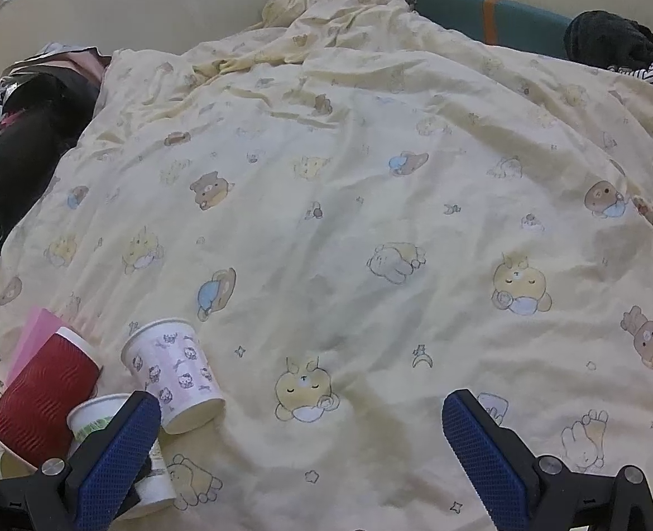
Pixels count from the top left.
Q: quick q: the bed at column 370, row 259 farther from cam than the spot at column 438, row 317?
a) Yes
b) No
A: a
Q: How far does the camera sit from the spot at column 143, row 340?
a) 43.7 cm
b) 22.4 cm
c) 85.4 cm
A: b
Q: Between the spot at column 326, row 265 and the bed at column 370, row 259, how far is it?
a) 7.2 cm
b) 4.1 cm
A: b
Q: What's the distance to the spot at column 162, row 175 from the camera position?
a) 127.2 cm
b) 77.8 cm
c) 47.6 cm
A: c
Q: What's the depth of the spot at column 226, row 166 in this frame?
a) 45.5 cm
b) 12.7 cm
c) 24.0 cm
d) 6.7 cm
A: a
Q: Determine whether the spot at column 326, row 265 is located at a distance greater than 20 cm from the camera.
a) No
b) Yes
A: b
